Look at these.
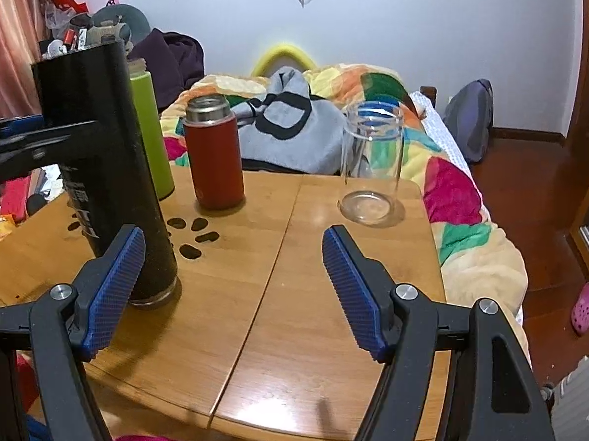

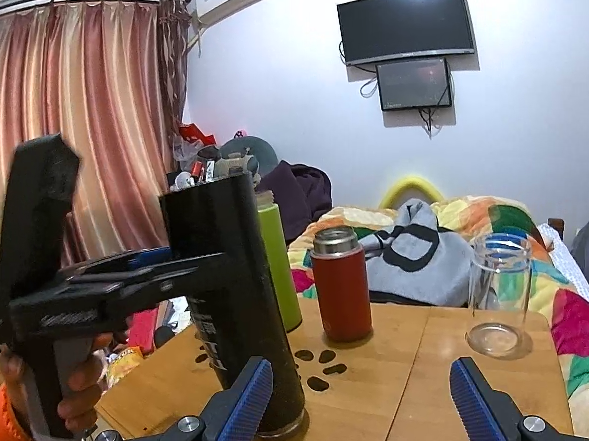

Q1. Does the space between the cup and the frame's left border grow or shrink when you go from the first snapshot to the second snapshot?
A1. Grow.

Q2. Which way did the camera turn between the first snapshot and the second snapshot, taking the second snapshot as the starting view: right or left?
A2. Right.

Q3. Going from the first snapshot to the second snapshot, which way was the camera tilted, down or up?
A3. Up.

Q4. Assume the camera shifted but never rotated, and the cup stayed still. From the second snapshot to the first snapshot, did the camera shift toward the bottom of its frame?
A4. Yes.

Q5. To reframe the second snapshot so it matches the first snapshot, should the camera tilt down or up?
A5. Down.

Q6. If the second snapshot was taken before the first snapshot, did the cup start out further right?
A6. Yes.

